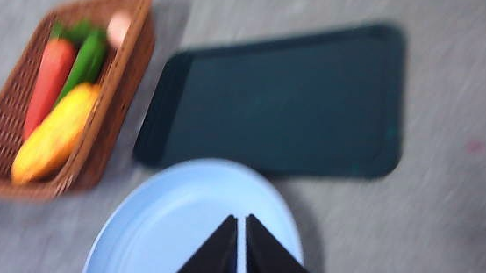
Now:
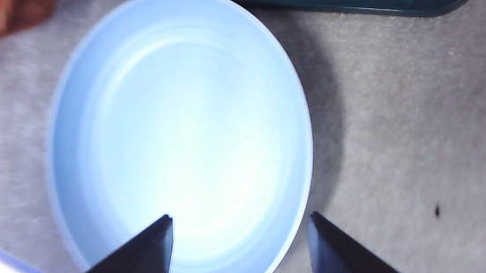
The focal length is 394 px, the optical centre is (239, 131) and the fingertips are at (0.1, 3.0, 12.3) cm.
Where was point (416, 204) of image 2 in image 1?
out of view
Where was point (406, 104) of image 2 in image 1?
[364, 236]
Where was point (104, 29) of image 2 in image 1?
[147, 188]
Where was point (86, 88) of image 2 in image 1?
[122, 233]
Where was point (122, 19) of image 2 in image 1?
[161, 181]
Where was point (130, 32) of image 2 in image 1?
[163, 190]
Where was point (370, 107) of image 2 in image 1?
[340, 240]
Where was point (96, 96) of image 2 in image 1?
[126, 242]
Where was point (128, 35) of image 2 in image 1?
[162, 192]
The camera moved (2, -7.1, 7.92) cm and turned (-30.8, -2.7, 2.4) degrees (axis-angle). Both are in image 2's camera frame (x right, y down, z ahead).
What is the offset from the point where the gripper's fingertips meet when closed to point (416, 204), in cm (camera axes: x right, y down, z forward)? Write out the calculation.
Match in image 1: out of view, so can't triangulate
Estimated depth ≈ 19.8 cm
Right of the camera = (x − centre x) × depth / focal length = (416 − 239) × 19.8 / 394 = 8.9 cm
Down from the camera = (y − centre y) × depth / focal length = (204 − 131) × 19.8 / 394 = 3.7 cm
Offset = (right, down, depth) − fingertips = (8.9, 3.7, 19.8) − (0.1, 3.0, 12.3) = (8.8, 0.7, 7.5) cm
Would the fingertips close on that exact spot? no
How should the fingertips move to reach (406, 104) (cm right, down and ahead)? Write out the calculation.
Match in image 1: (364, 236)
Lens distortion: small
Without the rotation = (364, 236) rotated by (30.8, 2.7, -2.4) degrees = (386, 13)
Parallax in y = 13 − 104 = -91 px
Pixels from centre = 13 − 131 = -118 px
Depth = (focal length × move down − pixels from centre × move ahead) / parallax = (394 × (-7.1) − (-118) × 7.92) / (-91) = (-2797.4 − (-934.56)) / (-91) = -1862.84 / (-91) = 20.5 cm
Right of the camera = (x − centre x) × depth / focal length = (406 − 239) × 20.5 / 394 = 8.7 cm
Down from the camera = (y − centre y) × depth / focal length = (104 − 131) × 20.5 / 394 = -1.4 cm
Offset = (right, down, depth) − fingertips = (8.7, -1.4, 20.5) − (0.1, 3.0, 12.3) = (8.6, -4.4, 8.2) cm
Would the fingertips close on that exact spot? no
